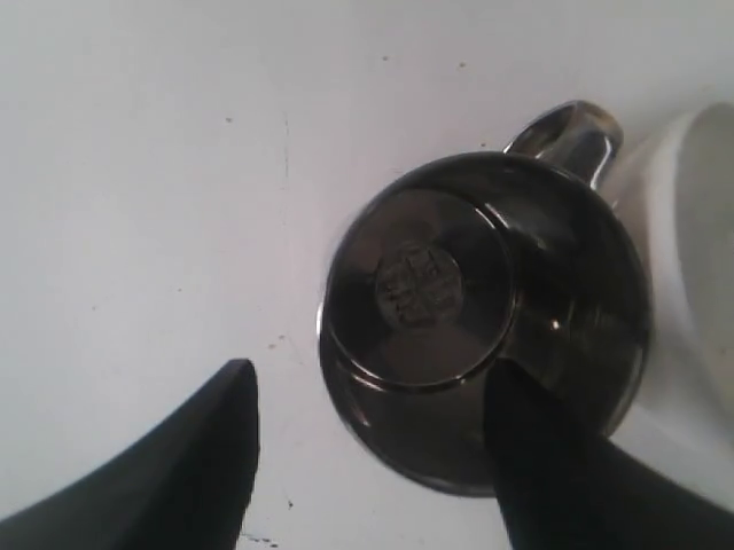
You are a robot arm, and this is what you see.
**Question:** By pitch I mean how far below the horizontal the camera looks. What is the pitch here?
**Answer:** 82 degrees

